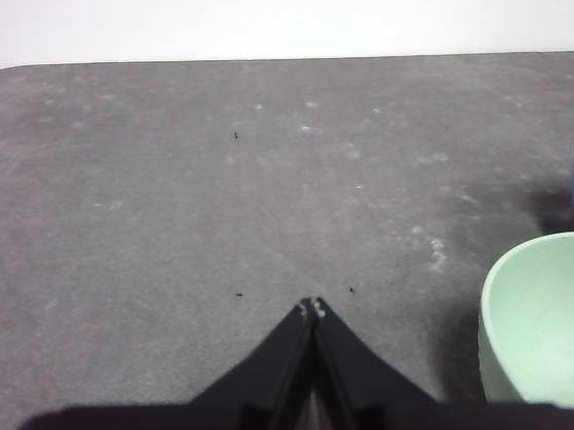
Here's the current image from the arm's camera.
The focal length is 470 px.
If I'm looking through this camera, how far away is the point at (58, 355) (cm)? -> 27.3 cm
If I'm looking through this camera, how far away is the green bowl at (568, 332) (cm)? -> 24.3 cm
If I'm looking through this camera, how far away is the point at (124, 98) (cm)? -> 62.0 cm
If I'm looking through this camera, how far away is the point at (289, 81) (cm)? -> 68.2 cm
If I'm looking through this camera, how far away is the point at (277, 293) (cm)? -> 31.1 cm
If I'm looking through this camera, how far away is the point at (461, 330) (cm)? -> 28.1 cm
